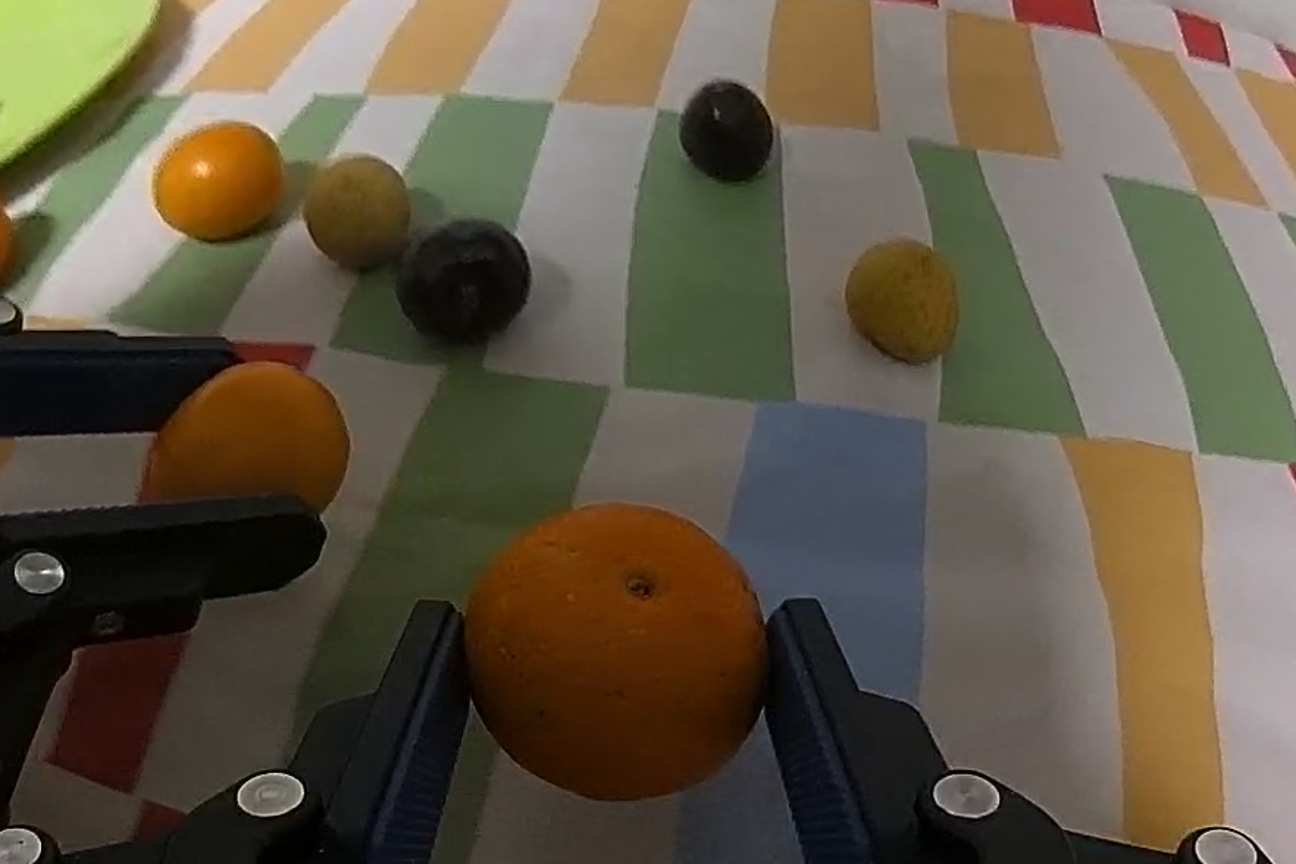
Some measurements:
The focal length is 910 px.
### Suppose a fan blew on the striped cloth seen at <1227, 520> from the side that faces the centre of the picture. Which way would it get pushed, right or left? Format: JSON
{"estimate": "right"}

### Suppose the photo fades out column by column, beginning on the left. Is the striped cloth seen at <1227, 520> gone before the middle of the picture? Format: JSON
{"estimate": "no"}

